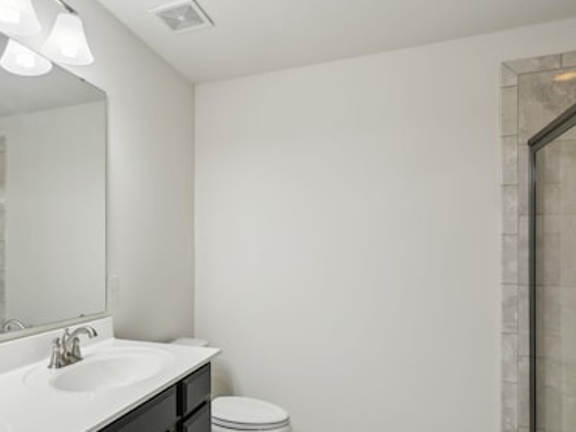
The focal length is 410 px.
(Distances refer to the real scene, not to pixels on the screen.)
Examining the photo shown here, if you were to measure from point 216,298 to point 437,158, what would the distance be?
1463mm

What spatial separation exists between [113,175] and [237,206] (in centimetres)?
88

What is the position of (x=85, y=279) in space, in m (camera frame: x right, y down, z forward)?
(-0.86, 0.27, 1.60)

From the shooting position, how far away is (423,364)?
2.24m

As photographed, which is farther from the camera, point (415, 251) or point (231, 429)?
point (415, 251)

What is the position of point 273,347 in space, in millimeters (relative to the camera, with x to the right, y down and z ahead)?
(-99, 798, 2403)

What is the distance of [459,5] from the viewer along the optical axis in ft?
6.87

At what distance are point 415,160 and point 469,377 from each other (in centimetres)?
115

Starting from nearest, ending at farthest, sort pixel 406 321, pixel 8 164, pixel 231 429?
pixel 8 164 < pixel 231 429 < pixel 406 321

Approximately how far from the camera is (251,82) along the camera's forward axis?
2.60 m

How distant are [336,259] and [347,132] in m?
0.71

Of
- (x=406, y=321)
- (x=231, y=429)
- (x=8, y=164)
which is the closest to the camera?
(x=8, y=164)

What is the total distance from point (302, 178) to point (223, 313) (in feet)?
3.12

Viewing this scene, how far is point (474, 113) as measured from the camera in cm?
231

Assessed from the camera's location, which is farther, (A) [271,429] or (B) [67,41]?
(A) [271,429]

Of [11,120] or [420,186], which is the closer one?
[11,120]

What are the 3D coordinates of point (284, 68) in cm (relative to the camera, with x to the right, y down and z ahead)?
(-5, -85, 255)

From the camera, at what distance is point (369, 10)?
2071 mm

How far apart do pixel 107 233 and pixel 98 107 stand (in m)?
0.55

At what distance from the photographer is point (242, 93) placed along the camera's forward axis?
8.56 feet

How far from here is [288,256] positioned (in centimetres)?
243

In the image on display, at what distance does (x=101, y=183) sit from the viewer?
173cm

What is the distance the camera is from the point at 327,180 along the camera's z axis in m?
2.42
